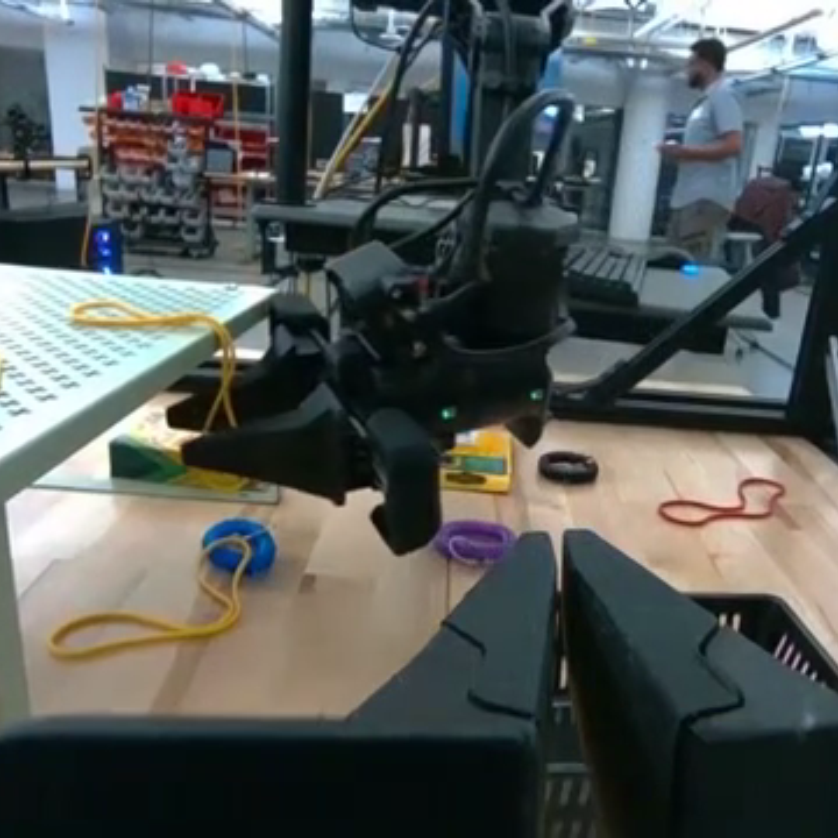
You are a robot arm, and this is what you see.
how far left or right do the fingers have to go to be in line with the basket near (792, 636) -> right by 12.9 cm
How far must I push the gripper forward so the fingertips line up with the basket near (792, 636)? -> 19.7 cm
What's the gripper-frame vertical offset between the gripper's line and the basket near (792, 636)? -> down by 15.5 cm
